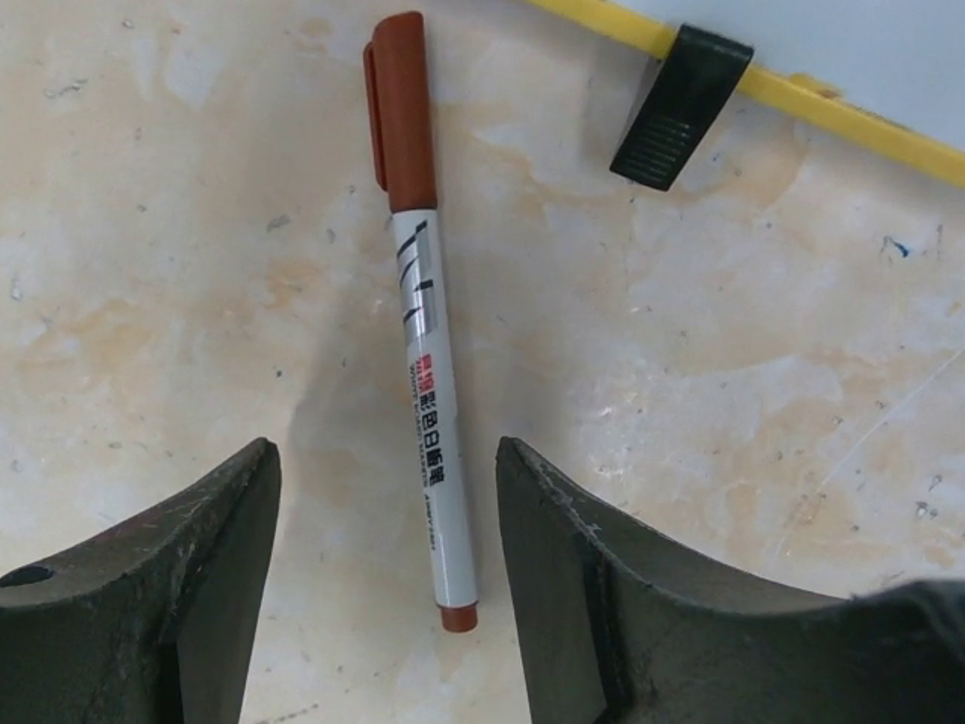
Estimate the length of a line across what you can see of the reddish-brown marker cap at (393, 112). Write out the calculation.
Actual size ≈ 1.4 cm
Edges: (369, 114), (430, 110)
Apparent size = √((430 - 369)² + (114 - 110)²) = 61 px
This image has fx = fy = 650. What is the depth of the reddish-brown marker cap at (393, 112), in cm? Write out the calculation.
Depth = focal length · actual size / apparent size = 650 · 1.4 / 61 = 14.9 cm
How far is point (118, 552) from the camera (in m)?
0.084
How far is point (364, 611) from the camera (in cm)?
16.7
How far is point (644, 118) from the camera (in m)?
0.123
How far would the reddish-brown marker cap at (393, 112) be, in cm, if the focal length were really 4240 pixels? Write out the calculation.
Depth = focal length · actual size / apparent size = 4240 · 1.4 / 61 = 97.3 cm
